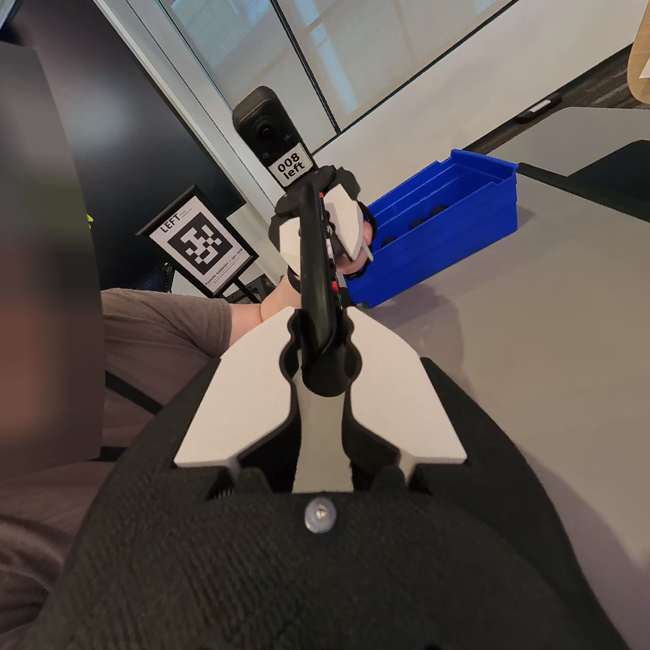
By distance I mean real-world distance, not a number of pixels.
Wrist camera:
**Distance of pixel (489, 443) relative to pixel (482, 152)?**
308.5 centimeters

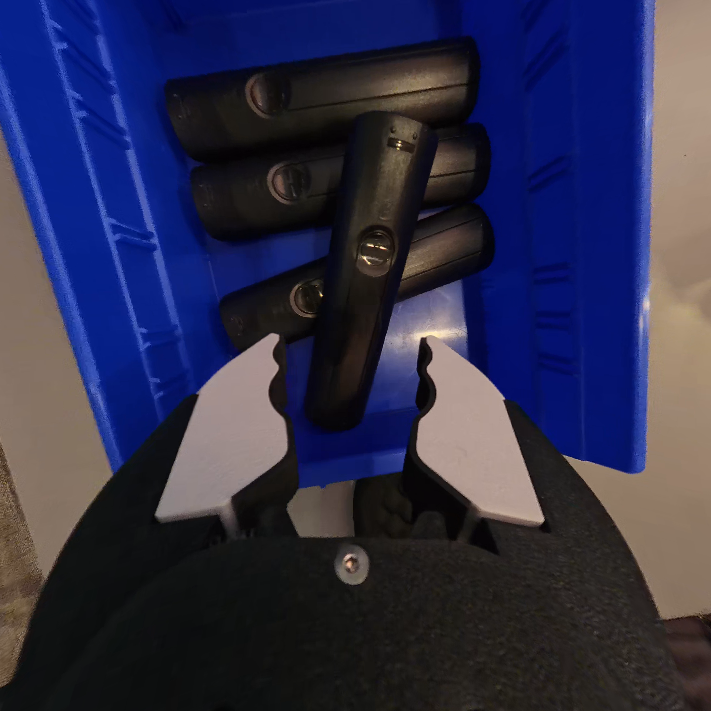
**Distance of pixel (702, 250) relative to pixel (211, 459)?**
33.4 centimeters

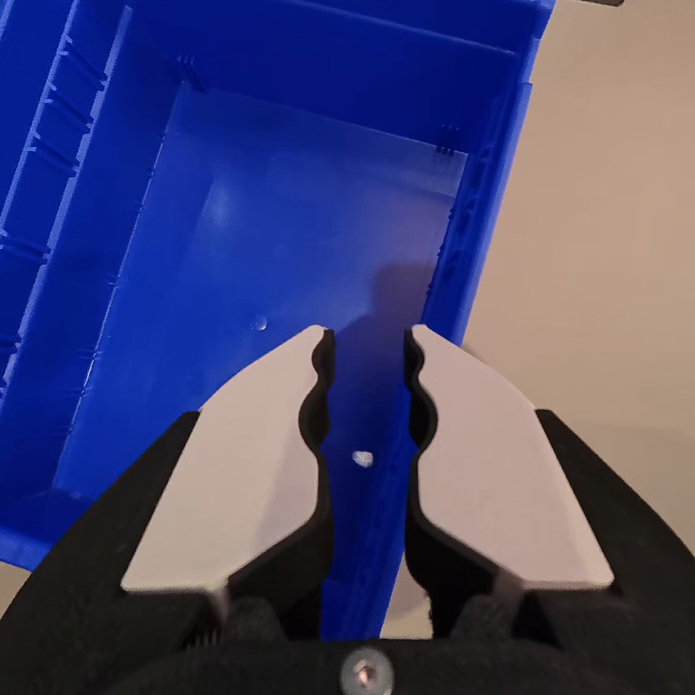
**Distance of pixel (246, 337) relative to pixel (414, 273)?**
10.6 centimeters

